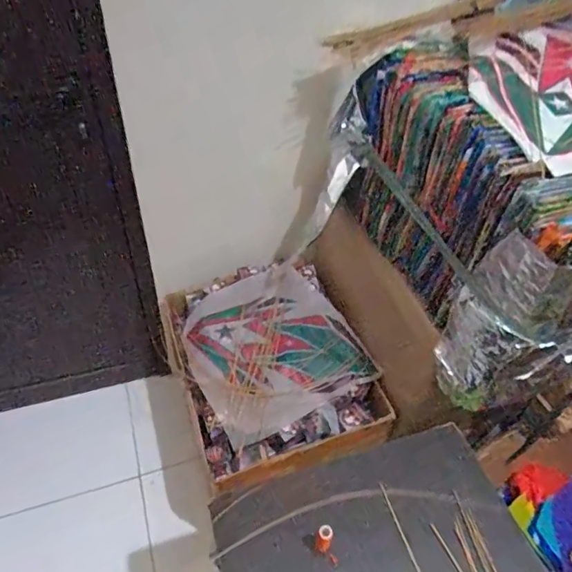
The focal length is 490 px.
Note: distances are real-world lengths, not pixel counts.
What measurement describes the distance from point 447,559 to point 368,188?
2.270 feet

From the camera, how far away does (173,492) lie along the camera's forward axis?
1433 millimetres

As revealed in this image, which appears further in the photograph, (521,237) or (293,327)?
(293,327)

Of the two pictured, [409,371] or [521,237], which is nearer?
[521,237]

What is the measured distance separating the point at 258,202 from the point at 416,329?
61.0 cm

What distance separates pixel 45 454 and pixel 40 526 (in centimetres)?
22.0

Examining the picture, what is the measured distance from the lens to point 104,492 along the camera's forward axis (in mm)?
1427

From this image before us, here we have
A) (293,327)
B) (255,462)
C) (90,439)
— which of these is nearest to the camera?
(255,462)

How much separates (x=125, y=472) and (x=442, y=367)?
1032mm

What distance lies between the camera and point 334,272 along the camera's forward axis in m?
1.164

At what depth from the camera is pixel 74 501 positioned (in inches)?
55.68

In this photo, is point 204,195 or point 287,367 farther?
point 204,195

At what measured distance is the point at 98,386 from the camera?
65.04 inches

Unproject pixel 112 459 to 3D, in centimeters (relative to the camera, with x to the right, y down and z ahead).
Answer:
(-53.2, 53.4, 149.6)

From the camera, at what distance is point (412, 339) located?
1125 millimetres

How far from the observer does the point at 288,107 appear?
3.703 feet

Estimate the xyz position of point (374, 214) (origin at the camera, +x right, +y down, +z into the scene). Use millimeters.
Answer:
(191, -155, 1054)

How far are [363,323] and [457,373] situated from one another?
0.320 metres

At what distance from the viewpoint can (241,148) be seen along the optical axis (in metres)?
1.341

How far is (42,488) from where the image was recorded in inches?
57.07

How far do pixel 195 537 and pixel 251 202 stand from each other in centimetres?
96.5

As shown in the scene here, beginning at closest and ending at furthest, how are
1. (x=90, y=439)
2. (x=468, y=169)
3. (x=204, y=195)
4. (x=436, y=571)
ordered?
(x=436, y=571) < (x=468, y=169) < (x=204, y=195) < (x=90, y=439)

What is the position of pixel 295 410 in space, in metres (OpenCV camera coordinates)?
(0.021, 0.278, 1.092)
